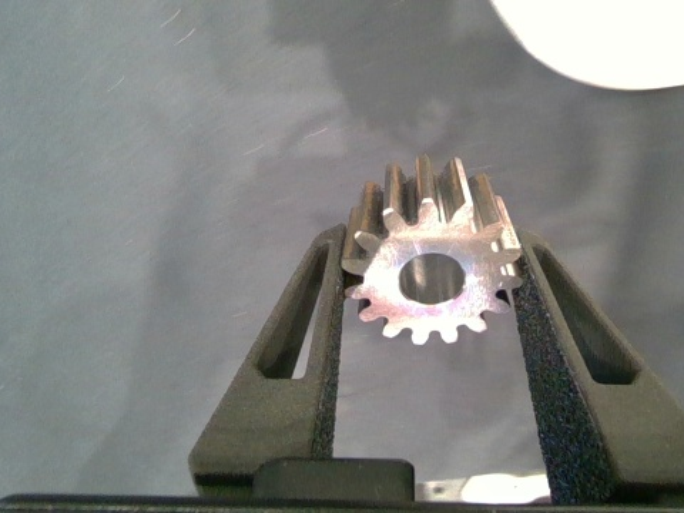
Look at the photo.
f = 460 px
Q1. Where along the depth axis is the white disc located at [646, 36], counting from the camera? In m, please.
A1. It's 0.146 metres away.

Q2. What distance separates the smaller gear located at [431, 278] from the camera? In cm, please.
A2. Looks like 10.8 centimetres.

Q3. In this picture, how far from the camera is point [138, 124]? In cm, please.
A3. Point [138, 124] sits about 17.5 centimetres away.

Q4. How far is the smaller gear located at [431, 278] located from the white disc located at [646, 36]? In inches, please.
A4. It's about 4.8 inches.

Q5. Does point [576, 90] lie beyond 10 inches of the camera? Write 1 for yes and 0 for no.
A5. 0

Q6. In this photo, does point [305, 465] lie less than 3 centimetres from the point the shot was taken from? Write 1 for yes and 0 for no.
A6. 0

